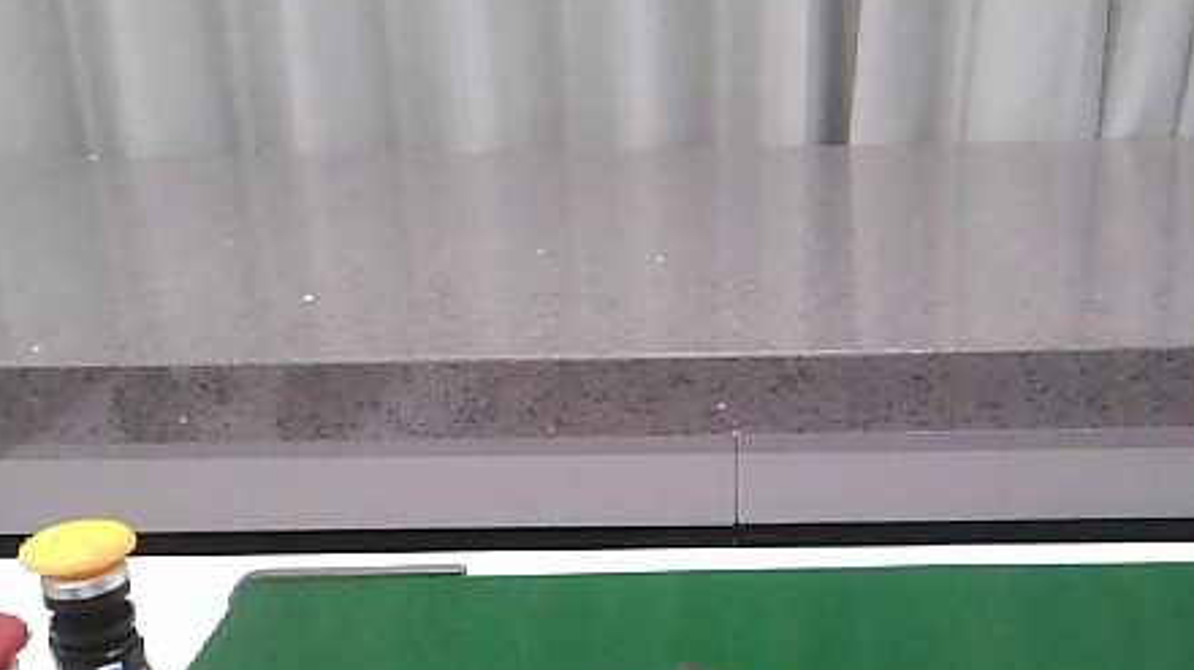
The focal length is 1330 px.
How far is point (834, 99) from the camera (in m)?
1.17
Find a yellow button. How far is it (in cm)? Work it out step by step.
Location: (74, 552)
Edge pixels: (20, 549), (131, 549)
Span in pixels = 131 − 20 = 111 px
Physical span ≈ 3.7 cm
Depth = focal length × physical span / span in pixels = 1330 × 3.7 / 111 = 44.3 cm
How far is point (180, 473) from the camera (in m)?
0.62
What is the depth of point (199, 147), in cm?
117.9
